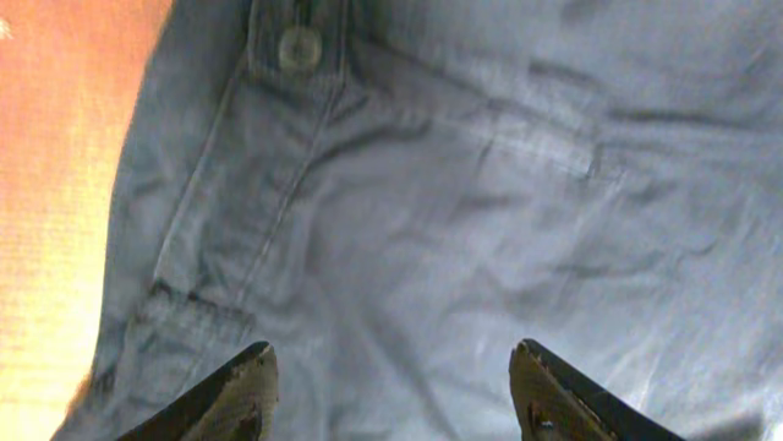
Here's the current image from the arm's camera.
Tell me which way, left or right, the TCP should go for the button at [300, 42]. -> The answer is left.
Please report the distance between the lens and the button at [300, 42]. -> Its depth is about 16.7 centimeters.
